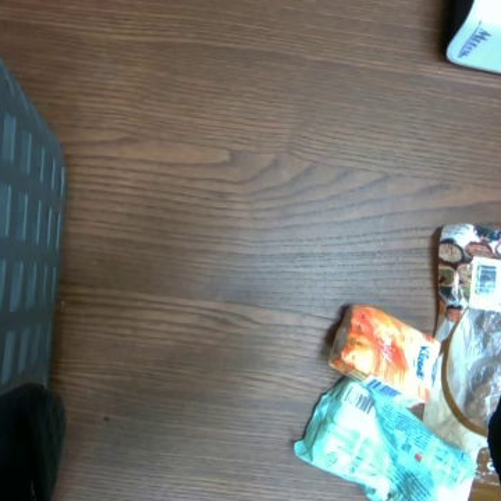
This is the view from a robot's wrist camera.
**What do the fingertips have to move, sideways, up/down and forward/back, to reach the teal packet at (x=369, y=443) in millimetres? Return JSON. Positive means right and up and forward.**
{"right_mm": 72, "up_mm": -204, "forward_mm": 168}

